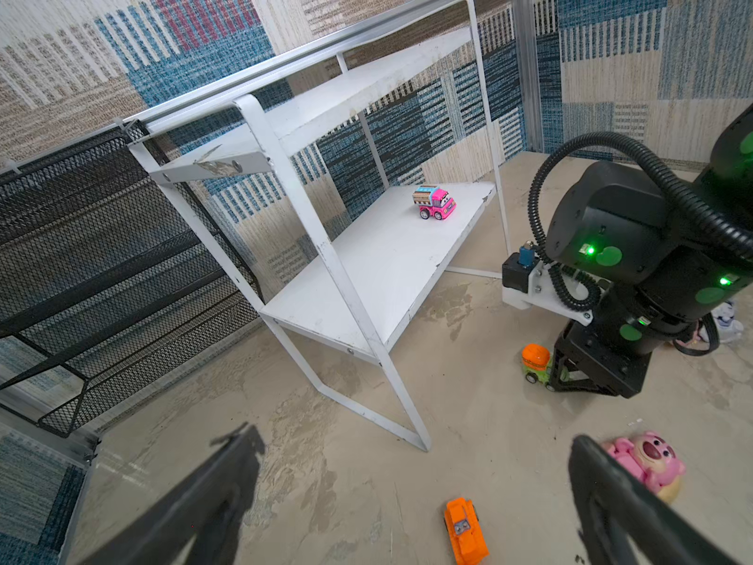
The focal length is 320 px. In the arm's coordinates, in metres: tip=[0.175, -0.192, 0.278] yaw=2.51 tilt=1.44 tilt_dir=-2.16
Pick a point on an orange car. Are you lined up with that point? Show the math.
Orange car: pixel (463, 530)
Where the gripper would land if lowered straight down: below the picture
Error right in the picture ~ -0.026 m
Error up in the picture ~ 0.059 m
Picture right, in the arm's axes = (cos(yaw), sin(yaw)) = (cos(2.51), sin(2.51)) = (-0.807, 0.590)
Picture up, in the arm's axes = (-sin(yaw), cos(yaw)) = (-0.590, -0.807)
Move = error right * picture right + error up * picture up = -0.026 * (-0.807, 0.590) + 0.059 * (-0.590, -0.807) = (-0.014, -0.063) m
New position = tip + move = (0.175, -0.192) + (-0.014, -0.063) = (0.161, -0.255) m
Length of the move = sqrt((-0.014)**2 + (-0.063)**2) = 0.065 m
Lined up (within 0.02 m)? 0.065 >= 0.02, so no
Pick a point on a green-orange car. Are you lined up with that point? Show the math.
Green-orange car: pixel (535, 361)
Where the gripper would land if lowered straight down: below the picture
Error right in the picture ~ 0.082 m
Error up in the picture ~ 0.194 m
Picture right, in the arm's axes = (cos(yaw), sin(yaw)) = (cos(2.51), sin(2.51)) = (-0.807, 0.590)
Picture up, in the arm's axes = (-sin(yaw), cos(yaw)) = (-0.590, -0.807)
Move = error right * picture right + error up * picture up = 0.082 * (-0.807, 0.590) + 0.194 * (-0.590, -0.807) = (-0.181, -0.108) m
New position = tip + move = (0.175, -0.192) + (-0.181, -0.108) = (-0.006, -0.300) m
Length of the move = sqrt((-0.181)**2 + (-0.108)**2) = 0.211 m
Lined up (within 0.02 m)? 0.211 >= 0.02, so no
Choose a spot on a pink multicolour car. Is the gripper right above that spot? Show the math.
Pink multicolour car: pixel (434, 201)
Where the gripper would land if lowered straight down: below the picture
Error right in the picture ~ 0.013 m
Error up in the picture ~ 0.328 m
Picture right, in the arm's axes = (cos(yaw), sin(yaw)) = (cos(2.51), sin(2.51)) = (-0.807, 0.590)
Picture up, in the arm's axes = (-sin(yaw), cos(yaw)) = (-0.590, -0.807)
Move = error right * picture right + error up * picture up = 0.013 * (-0.807, 0.590) + 0.328 * (-0.590, -0.807) = (-0.204, -0.257) m
New position = tip + move = (0.175, -0.192) + (-0.204, -0.257) = (-0.029, -0.449) m
Length of the move = sqrt((-0.204)**2 + (-0.257)**2) = 0.328 m
Lined up (within 0.02 m)? 0.328 >= 0.02, so no
